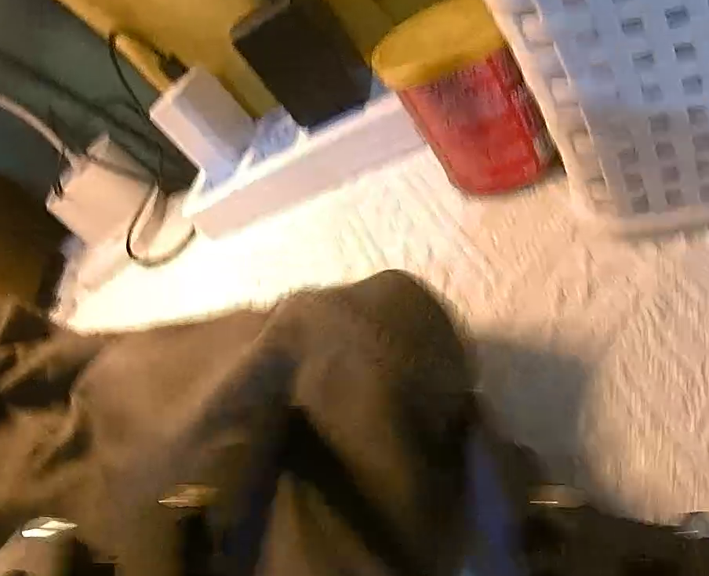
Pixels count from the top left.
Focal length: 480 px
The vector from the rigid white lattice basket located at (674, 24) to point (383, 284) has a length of 10.0 cm.
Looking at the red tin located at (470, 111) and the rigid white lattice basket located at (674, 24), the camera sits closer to the rigid white lattice basket.
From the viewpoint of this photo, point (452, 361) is 12.4 cm away.
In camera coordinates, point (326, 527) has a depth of 10.8 cm.
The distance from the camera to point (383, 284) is 13.6 cm.
